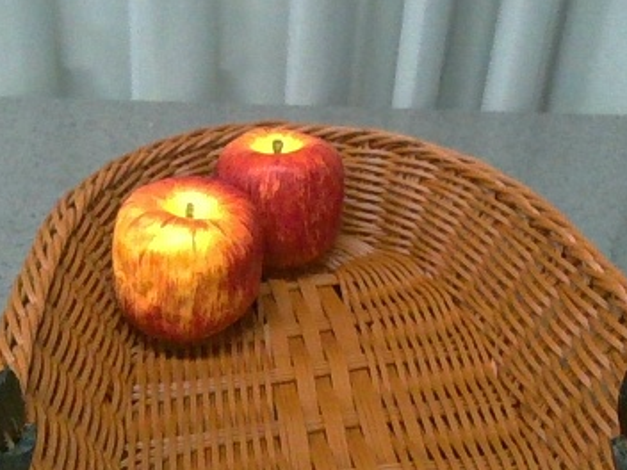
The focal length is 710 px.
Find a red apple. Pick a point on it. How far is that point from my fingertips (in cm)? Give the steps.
Where the fingertips would meet: at (307, 381), depth ≈ 10.2 cm
Red apple: at (291, 171), depth ≈ 34.2 cm
Ahead = object depth - fingertip depth = 34.2 - 10.2 = 24.0 cm
Right of the fingertips ≈ 1.3 cm
Down from the fingertips ≈ -5.0 cm
Straight-line distance = √(ahead² + right² + down²) = √(24.0² + 1.3² + (-5.0)²) = 24.5 cm
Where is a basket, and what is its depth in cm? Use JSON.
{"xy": [374, 465], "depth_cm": 26.7}
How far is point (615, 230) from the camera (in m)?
0.461
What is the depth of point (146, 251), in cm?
29.4
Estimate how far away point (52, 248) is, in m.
0.305
